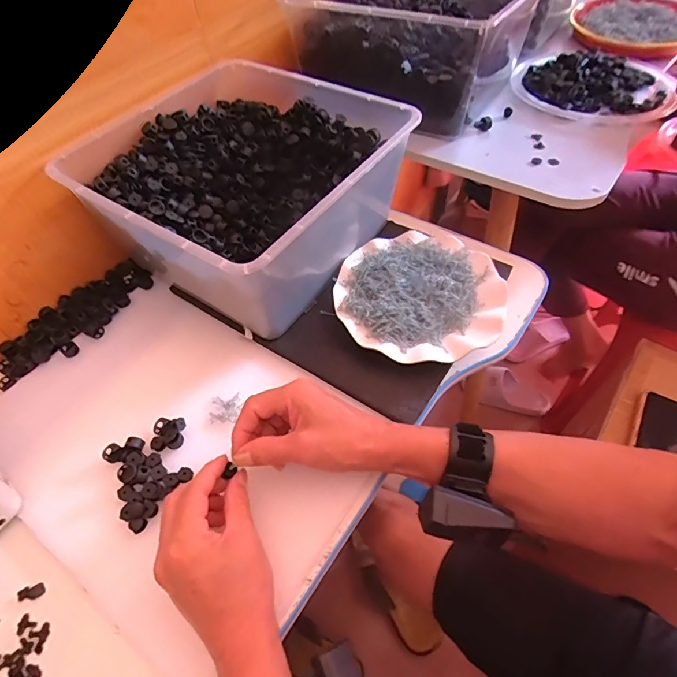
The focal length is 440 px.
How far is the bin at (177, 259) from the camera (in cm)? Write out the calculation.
Endpoints: (345, 87), (165, 281)
Actual span ≈ 32.0 cm
Span in pixels = √((345 − 165)² + (281 − 87)²) = 265 px
Distance from the camera = focal length × actual span ÷ span in pixels = 440 × 32.0 ÷ 265 = 53.1 cm
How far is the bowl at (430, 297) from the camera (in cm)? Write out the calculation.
Endpoints: (332, 297), (506, 297)
Actual span ≈ 19.7 cm
Span in pixels = 506 − 332 = 174 px
Distance from the camera = focal length × actual span ÷ span in pixels = 440 × 19.7 ÷ 174 = 49.8 cm
